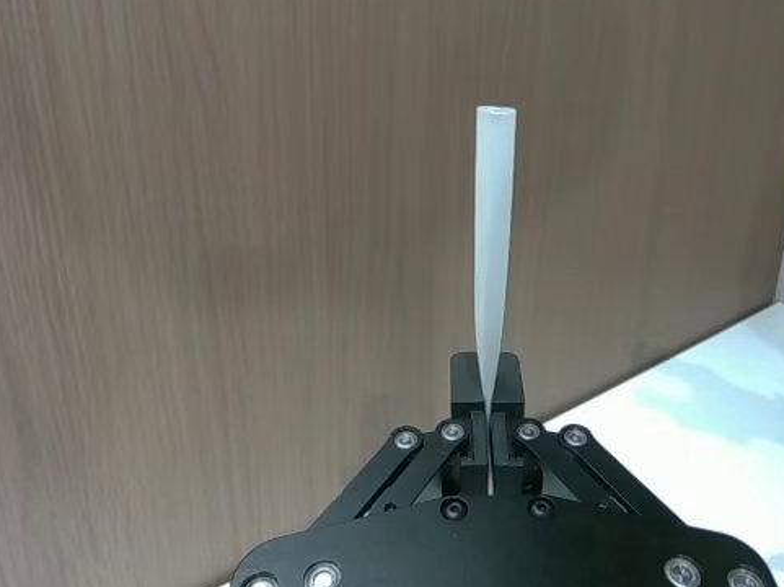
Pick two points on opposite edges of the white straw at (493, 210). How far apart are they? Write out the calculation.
True span ≈ 7.3 cm
Endpoints: (487, 403), (497, 106)
Span in pixels = √((497 - 487)² + (403 - 106)²) = 297 px
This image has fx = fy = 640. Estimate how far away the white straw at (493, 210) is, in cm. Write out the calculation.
Distance from the camera = focal length · true span / span in pixels = 640 · 7.3 / 297 = 15.7 cm
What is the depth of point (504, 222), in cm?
15.3
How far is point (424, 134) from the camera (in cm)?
38.6
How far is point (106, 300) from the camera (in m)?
0.296
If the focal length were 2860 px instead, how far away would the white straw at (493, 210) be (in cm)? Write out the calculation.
Distance from the camera = focal length · true span / span in pixels = 2860 · 7.3 / 297 = 70.3 cm
